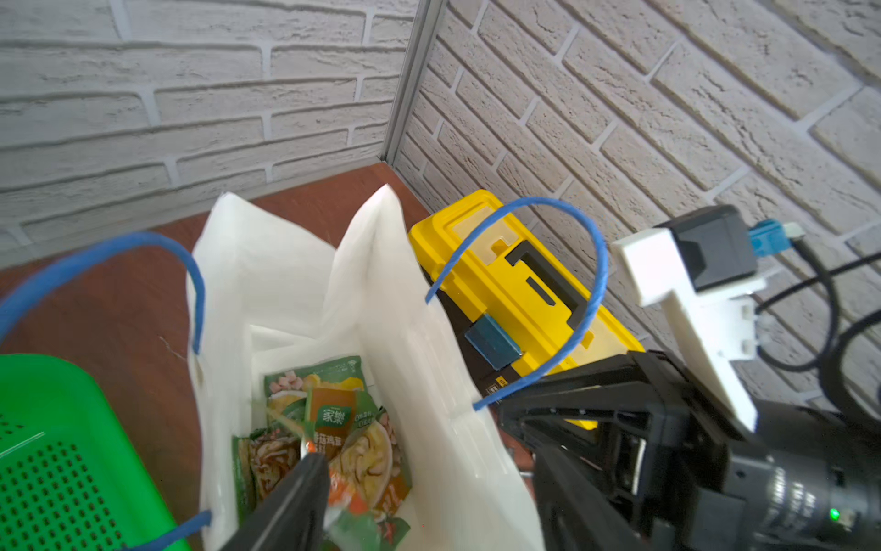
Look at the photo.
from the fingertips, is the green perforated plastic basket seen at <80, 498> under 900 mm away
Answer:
Yes.
